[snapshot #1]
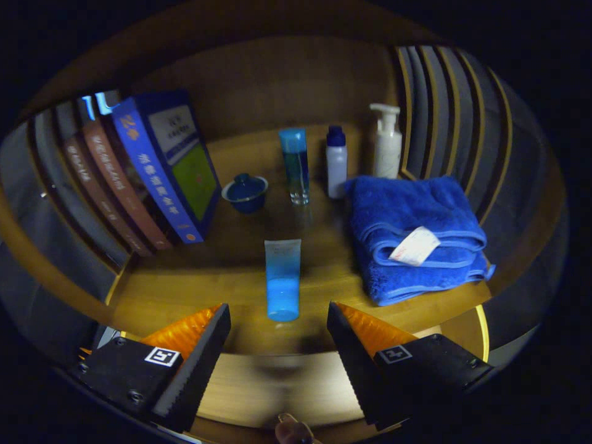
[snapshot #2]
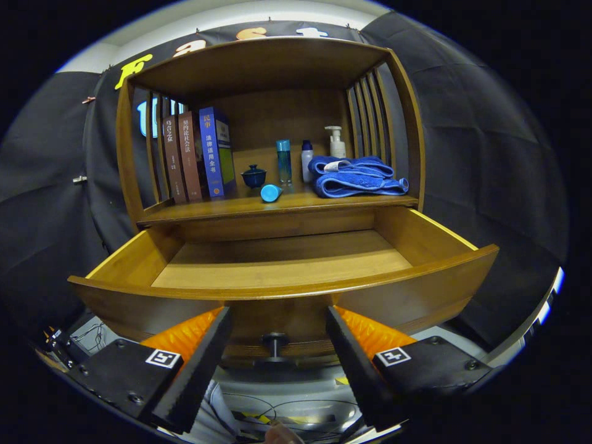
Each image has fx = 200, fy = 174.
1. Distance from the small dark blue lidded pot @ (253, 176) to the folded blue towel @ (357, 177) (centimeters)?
31.2 centimetres
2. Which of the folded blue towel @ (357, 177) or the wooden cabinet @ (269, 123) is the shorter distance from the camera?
the folded blue towel
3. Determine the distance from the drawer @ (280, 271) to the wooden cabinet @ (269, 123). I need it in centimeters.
53.9 centimetres
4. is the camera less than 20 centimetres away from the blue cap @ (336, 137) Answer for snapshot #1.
no
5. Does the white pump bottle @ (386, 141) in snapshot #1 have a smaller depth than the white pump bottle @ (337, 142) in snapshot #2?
yes
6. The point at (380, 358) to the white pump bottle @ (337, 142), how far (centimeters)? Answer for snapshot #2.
59.3 centimetres
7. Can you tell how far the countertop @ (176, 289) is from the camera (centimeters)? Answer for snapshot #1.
23.3 centimetres
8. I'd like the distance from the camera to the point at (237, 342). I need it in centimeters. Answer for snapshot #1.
17.7 centimetres
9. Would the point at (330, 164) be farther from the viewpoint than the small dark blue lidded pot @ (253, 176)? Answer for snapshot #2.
no
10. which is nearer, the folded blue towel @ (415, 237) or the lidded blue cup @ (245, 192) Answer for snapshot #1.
the folded blue towel
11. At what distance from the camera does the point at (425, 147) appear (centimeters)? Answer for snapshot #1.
28.2 centimetres
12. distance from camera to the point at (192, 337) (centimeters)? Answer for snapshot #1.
8.6 centimetres
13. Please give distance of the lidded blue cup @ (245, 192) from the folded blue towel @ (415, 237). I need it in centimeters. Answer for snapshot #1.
28.8 centimetres
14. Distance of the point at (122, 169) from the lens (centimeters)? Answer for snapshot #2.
27.1 centimetres
